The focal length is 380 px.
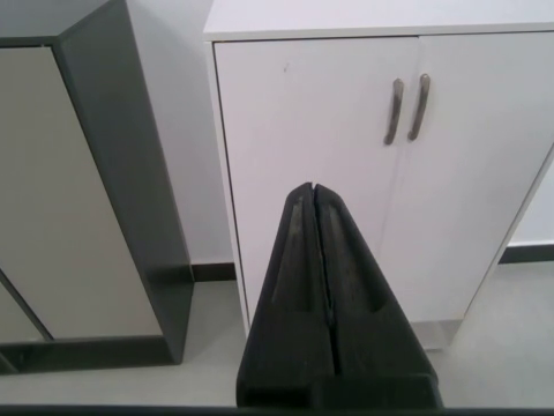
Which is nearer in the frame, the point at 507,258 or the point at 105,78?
the point at 105,78

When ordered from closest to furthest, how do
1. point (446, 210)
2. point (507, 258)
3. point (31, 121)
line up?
1. point (31, 121)
2. point (446, 210)
3. point (507, 258)

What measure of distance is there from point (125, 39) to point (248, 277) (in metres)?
0.446

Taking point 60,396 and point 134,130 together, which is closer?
point 134,130

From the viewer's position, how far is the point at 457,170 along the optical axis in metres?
0.546

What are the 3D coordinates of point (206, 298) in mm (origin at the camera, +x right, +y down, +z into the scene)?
(-185, 236, 981)

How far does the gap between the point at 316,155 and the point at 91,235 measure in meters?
0.372

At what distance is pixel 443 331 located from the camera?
0.855 metres

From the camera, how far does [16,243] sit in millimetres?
599

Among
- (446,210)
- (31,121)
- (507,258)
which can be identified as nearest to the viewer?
(31,121)

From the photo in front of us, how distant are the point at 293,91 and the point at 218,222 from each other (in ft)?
1.675

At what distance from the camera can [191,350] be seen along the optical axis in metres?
0.880

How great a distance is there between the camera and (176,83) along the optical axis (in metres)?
0.705

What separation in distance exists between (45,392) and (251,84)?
80.8 centimetres

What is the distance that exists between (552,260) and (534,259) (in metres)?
0.044

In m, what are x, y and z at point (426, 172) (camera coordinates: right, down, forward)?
(0.218, -0.051, 0.547)

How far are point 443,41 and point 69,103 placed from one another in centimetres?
45.0

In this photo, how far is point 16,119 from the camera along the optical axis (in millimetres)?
471

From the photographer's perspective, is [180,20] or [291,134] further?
[180,20]

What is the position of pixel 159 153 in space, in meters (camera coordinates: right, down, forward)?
(-0.241, -0.112, 0.780)

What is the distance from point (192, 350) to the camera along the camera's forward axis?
34.64 inches

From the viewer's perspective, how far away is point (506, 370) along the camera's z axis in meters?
0.838

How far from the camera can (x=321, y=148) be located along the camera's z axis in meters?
0.515
